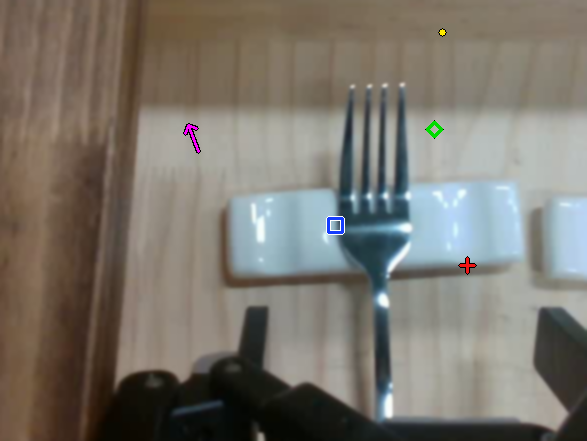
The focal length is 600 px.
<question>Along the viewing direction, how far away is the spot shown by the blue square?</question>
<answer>22.7 cm.</answer>
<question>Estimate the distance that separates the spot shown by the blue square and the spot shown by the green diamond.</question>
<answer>6.0 cm.</answer>
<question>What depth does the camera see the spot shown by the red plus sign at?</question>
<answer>22.8 cm.</answer>
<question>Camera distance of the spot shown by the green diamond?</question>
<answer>24.6 cm.</answer>
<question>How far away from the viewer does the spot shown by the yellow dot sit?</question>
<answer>24.8 cm.</answer>
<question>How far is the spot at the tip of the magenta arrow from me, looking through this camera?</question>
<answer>25.1 cm.</answer>
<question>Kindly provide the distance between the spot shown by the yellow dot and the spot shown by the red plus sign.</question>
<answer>9.7 cm.</answer>
